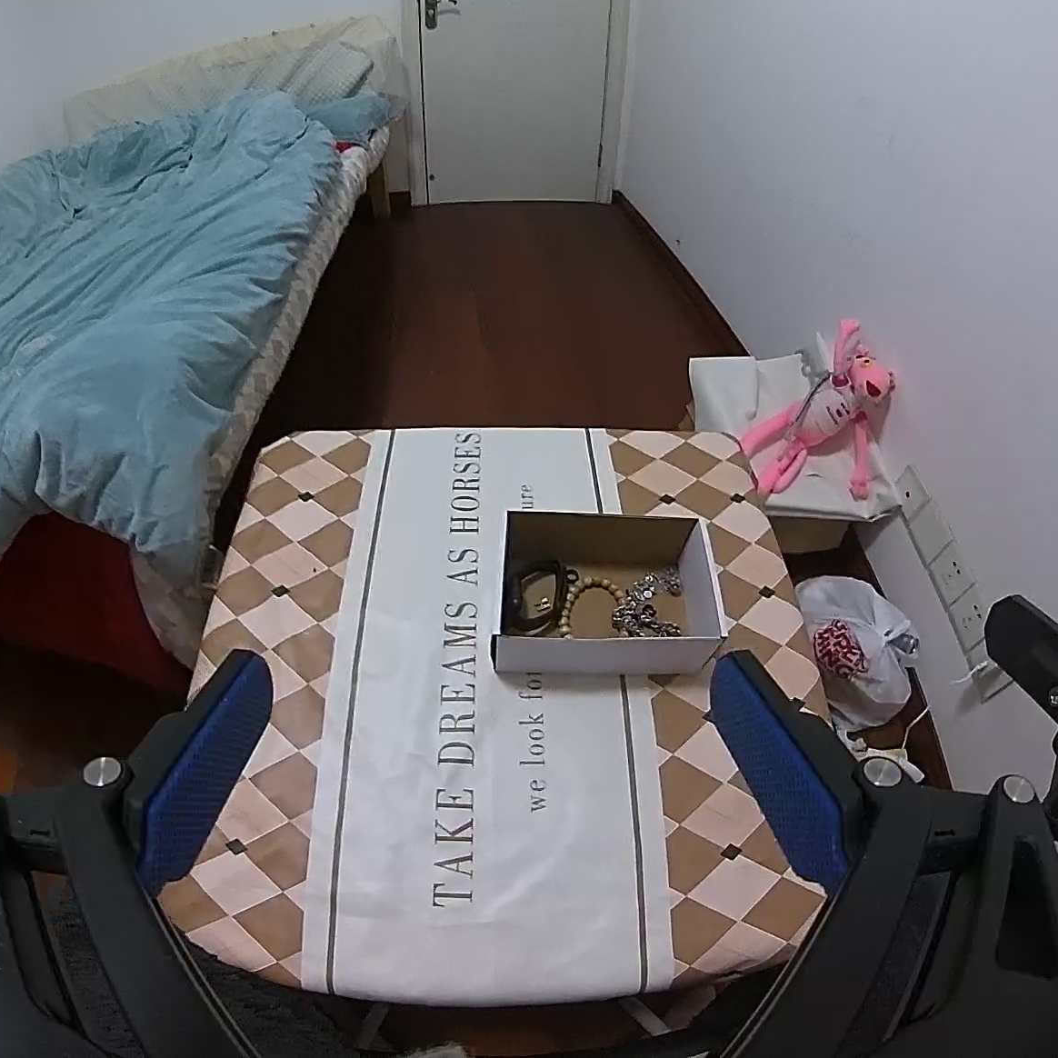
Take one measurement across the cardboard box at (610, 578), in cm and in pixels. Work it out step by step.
Real size ≈ 13.7 cm
Opposite edges: (609, 675), (612, 515)
Apparent size = √((612 - 609)² + (675 - 515)²) = 160 px
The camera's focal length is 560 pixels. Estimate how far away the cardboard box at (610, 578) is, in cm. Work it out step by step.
Depth = focal length × real size / apparent size = 560 × 13.7 / 160 = 48.0 cm
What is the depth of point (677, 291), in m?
1.778
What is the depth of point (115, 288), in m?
0.722
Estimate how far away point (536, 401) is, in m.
1.373
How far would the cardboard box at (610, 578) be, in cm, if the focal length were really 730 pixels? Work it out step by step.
Depth = focal length × real size / apparent size = 730 × 13.7 / 160 = 62.5 cm
